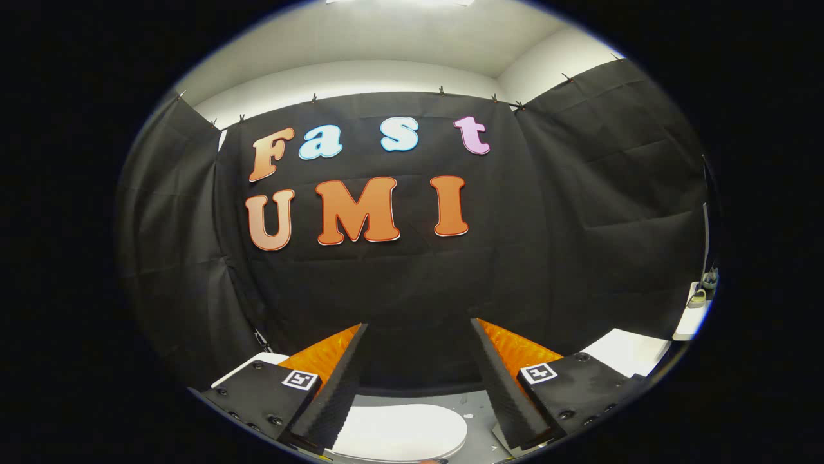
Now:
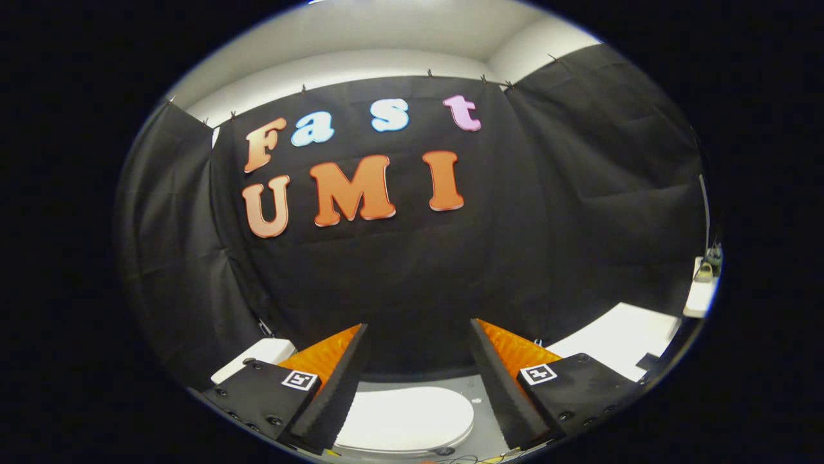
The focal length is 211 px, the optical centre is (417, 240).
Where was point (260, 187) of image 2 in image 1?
[264, 198]
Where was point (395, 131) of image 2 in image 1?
[404, 152]
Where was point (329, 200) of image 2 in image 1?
[333, 219]
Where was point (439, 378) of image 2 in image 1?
[433, 394]
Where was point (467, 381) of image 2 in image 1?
[460, 398]
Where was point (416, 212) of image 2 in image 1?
[420, 237]
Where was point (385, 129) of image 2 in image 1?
[394, 149]
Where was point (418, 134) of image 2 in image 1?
[427, 156]
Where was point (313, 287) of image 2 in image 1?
[312, 304]
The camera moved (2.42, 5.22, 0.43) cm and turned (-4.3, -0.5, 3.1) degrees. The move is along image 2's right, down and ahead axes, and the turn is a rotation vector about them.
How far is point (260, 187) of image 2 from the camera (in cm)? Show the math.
Same point in image 1: (264, 198)
Lens distortion: too large to triangulate
Estimated depth ≈ 85.0 cm
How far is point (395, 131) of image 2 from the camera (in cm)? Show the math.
Same point in image 1: (404, 152)
Lens distortion: too large to triangulate
Estimated depth ≈ 91.7 cm
